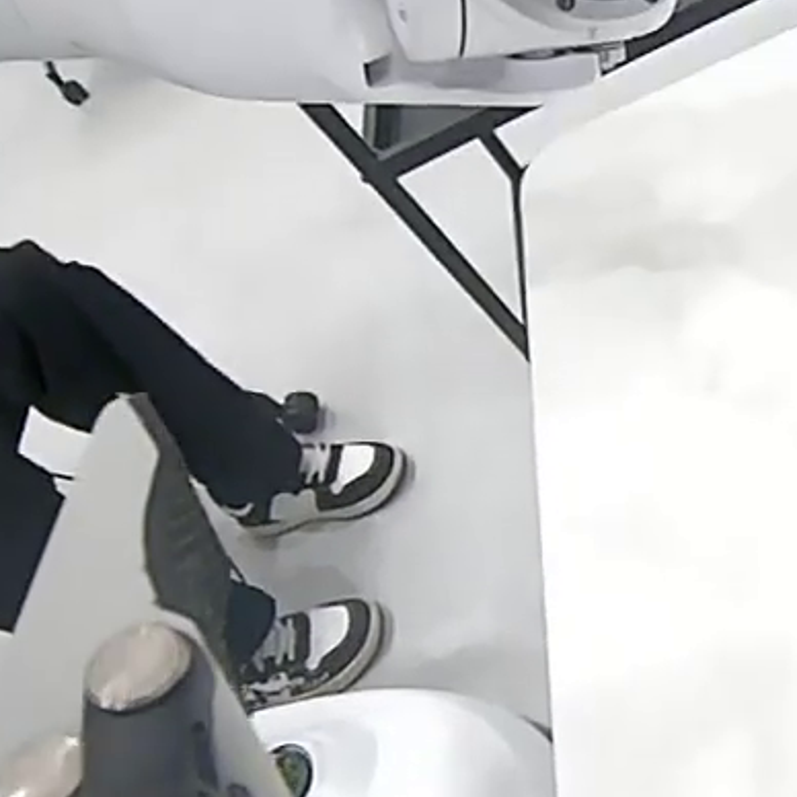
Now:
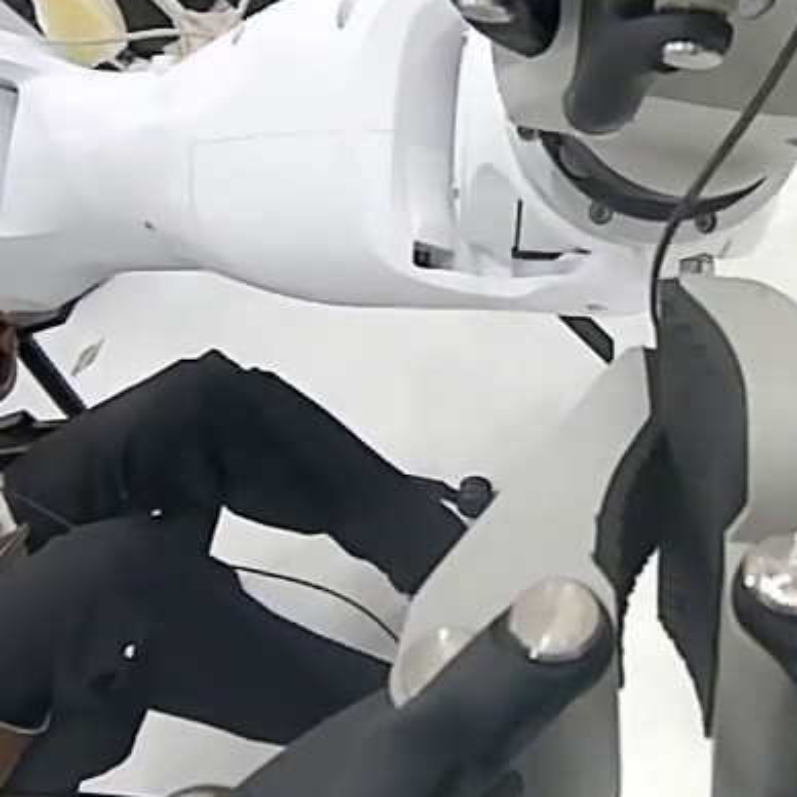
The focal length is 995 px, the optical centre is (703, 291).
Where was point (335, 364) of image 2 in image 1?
[131, 269]
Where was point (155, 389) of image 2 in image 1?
out of view
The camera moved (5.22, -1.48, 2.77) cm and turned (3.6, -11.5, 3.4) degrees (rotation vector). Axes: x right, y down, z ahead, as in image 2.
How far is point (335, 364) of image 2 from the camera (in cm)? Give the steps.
In image 1: (131, 269)
Lens distortion: too large to triangulate
Estimated depth ≈ 193.5 cm
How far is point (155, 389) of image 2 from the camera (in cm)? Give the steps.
In image 1: out of view, so can't triangulate
Estimated depth ≈ 102.9 cm
